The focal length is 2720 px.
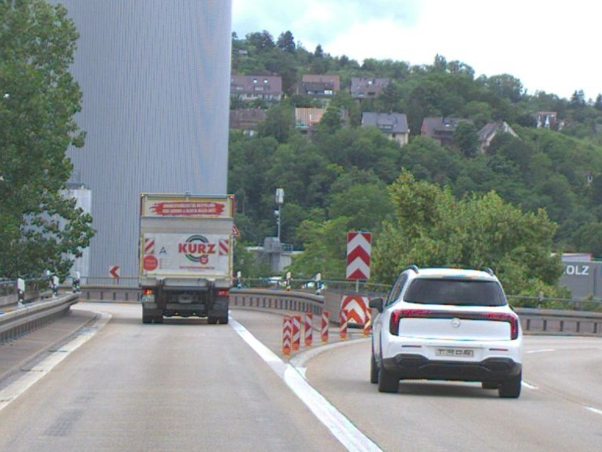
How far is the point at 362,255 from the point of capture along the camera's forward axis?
70124 millimetres

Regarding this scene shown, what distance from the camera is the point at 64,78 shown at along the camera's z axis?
78.9m

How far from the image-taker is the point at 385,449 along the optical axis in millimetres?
24721

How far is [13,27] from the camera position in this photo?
78468 mm

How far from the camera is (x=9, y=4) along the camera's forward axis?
78.9 meters

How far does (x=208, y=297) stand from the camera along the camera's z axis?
73.1 meters

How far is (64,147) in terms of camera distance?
78876 mm

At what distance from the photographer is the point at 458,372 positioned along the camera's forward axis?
113 feet

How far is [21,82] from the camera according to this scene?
78.3 metres
